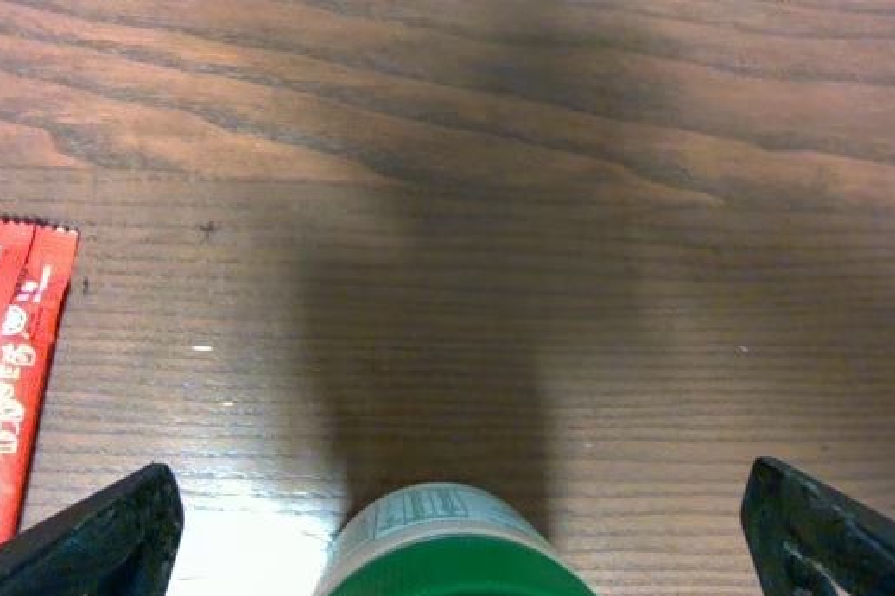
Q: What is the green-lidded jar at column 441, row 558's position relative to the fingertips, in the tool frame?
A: Roughly 0.1 inches to the left, 0.2 inches down and 0.2 inches back.
